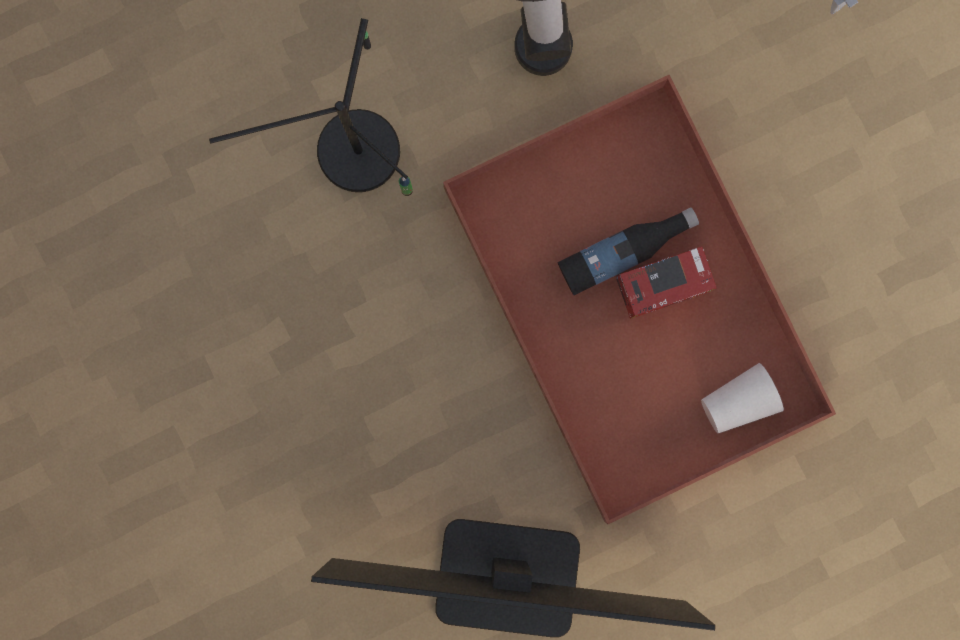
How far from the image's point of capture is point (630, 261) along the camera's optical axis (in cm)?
280.6

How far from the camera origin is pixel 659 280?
9.117 feet

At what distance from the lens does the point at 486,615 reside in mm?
2819

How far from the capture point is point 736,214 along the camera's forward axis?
9.169ft

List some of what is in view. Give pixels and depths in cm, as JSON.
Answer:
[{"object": "bottle", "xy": [622, 251], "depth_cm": 279.8}, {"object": "box", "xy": [666, 282], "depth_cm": 277.9}]

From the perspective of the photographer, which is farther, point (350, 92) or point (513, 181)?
point (513, 181)

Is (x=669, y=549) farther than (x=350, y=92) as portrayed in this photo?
Yes

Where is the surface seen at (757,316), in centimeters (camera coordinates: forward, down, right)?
(285.7, -0.6, 45.0)

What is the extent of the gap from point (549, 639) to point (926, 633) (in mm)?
606

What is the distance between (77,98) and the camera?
2879mm

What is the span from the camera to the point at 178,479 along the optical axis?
9.322 ft

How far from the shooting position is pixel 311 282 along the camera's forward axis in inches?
112.66

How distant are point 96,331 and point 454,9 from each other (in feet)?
2.575

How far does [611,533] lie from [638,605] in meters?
0.275

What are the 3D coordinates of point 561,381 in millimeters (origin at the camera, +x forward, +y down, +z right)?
(2850, 99, 132)

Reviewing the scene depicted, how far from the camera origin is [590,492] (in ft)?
9.301

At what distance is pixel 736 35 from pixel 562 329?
1.843 ft
